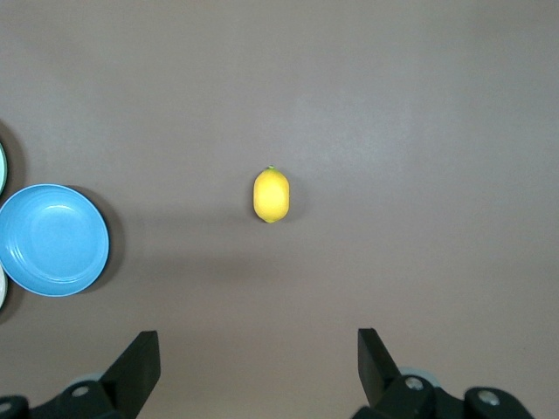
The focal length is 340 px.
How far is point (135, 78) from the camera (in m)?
0.56
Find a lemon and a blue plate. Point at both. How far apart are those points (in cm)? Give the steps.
Lemon: pixel (271, 183), depth ≈ 53.9 cm
Blue plate: pixel (53, 230), depth ≈ 58.2 cm
Gap across the image ≈ 38.7 cm
Depth gap = 58.2 - 53.9 = 4.3 cm
Total distance = sqrt(gap across the image^2 + depth gap^2) = sqrt(38.7^2 + 4.3^2) = 38.9 cm
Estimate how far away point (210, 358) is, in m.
0.62
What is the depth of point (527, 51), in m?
0.55
